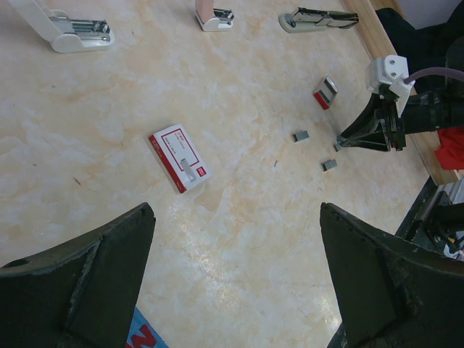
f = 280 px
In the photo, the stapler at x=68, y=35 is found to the left of the gripper.
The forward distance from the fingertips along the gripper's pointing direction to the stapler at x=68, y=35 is 18.1 cm.
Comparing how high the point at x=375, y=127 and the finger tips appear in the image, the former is higher.
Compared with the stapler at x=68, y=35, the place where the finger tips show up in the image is lower.
